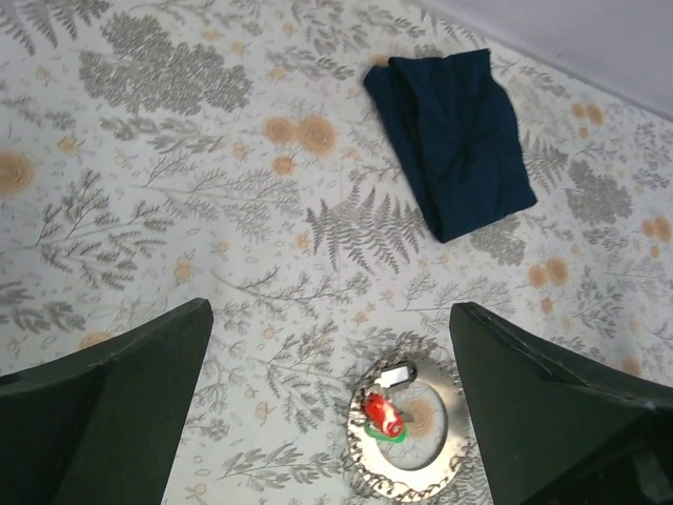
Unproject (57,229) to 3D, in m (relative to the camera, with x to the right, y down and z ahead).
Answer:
(-0.227, -0.023, 0.325)

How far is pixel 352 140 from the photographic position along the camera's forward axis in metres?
0.458

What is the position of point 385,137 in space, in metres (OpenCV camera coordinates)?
(0.054, -0.141, 0.476)

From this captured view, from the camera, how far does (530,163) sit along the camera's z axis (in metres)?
0.569

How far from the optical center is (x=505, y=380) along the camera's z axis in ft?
0.348

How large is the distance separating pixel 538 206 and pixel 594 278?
0.133 meters

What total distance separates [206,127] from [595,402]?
0.396 meters

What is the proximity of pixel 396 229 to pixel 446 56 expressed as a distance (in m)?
0.271

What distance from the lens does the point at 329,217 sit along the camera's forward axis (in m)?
0.425

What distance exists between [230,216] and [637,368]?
23.08 inches

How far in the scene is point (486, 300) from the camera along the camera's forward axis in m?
0.484

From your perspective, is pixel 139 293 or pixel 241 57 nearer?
pixel 139 293

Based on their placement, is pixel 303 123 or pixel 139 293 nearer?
pixel 139 293

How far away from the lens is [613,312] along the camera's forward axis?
1.877 feet

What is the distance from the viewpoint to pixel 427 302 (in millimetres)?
450

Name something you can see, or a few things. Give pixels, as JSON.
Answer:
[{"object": "keyring", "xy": [409, 483]}]

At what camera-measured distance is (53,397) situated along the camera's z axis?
2.65 inches

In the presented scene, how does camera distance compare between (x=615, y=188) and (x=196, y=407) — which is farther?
(x=615, y=188)
